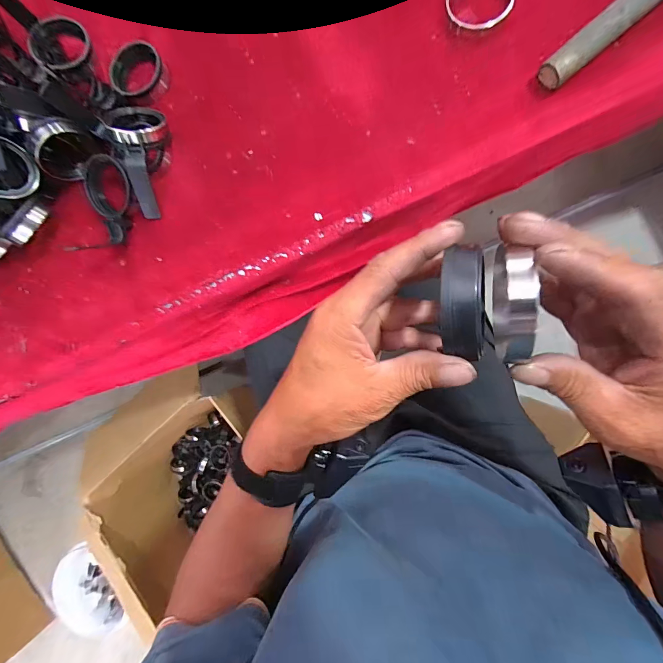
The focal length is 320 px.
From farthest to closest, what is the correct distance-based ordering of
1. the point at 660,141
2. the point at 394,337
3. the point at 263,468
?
the point at 660,141
the point at 394,337
the point at 263,468

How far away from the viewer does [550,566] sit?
0.731ft

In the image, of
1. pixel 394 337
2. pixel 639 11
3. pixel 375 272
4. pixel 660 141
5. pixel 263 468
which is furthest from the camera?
pixel 660 141

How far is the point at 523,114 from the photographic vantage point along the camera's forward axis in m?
0.354

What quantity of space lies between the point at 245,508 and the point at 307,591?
74 mm

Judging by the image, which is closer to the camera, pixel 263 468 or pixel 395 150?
pixel 263 468

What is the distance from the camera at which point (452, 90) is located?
0.367m

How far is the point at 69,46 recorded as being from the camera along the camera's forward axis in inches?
16.90

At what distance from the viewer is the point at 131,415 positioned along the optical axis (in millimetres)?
1069

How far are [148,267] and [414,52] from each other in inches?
16.33

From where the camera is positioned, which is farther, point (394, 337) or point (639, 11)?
point (639, 11)

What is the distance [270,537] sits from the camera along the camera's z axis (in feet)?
0.935

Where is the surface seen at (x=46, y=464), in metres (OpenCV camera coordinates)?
(-1.287, 0.601, 1.458)

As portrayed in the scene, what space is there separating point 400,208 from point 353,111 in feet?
0.428

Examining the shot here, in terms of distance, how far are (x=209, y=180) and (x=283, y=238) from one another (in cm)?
13.1

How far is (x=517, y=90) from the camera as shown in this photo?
355mm

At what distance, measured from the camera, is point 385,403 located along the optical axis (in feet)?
0.625

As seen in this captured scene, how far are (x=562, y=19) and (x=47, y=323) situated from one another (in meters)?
0.723

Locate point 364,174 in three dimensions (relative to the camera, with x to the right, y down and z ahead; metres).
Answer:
(0.039, -0.185, 0.379)

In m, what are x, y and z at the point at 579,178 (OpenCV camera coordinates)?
(0.765, -0.472, 0.995)

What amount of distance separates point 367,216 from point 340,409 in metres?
0.260

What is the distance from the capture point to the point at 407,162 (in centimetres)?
37.2

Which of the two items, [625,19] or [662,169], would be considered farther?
[662,169]
